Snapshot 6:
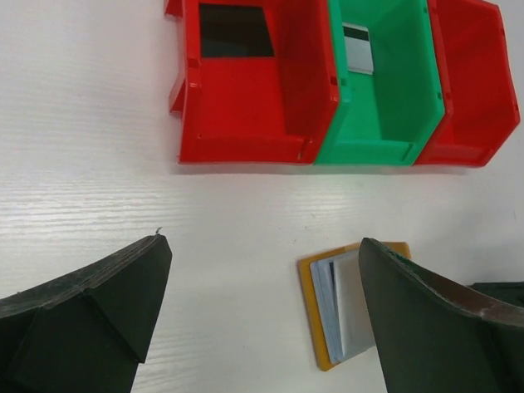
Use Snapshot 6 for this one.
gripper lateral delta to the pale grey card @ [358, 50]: right by 10 cm
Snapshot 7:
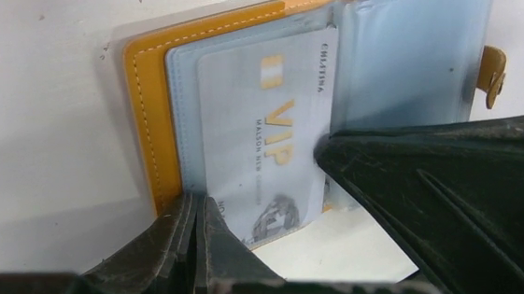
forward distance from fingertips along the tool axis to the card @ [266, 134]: 2 cm
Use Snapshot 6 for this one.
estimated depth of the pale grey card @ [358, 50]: 40 cm
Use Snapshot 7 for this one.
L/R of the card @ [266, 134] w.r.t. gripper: right
